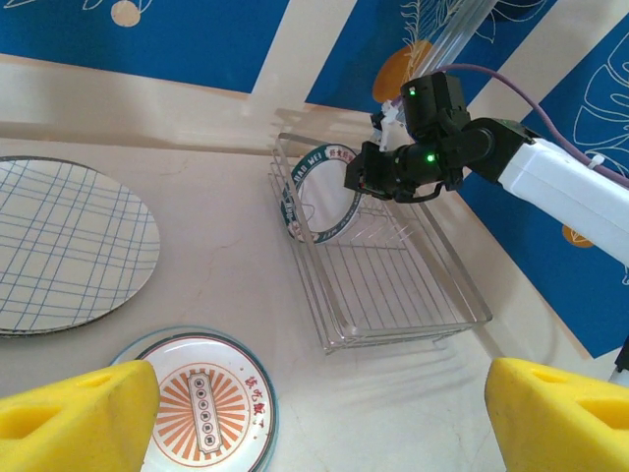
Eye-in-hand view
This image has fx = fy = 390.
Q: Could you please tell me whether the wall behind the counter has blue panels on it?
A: Yes, the wall has blue panels on it.
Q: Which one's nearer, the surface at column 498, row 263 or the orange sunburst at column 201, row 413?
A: the orange sunburst at column 201, row 413
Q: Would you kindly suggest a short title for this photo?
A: Robot arm at a dish rack
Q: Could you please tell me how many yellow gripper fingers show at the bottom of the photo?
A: There are two yellow gripper fingers.
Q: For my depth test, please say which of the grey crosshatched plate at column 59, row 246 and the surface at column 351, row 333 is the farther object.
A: the surface at column 351, row 333
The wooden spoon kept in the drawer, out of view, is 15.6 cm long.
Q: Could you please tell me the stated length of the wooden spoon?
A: The wooden spoon is stated to be 15.6 cm long.
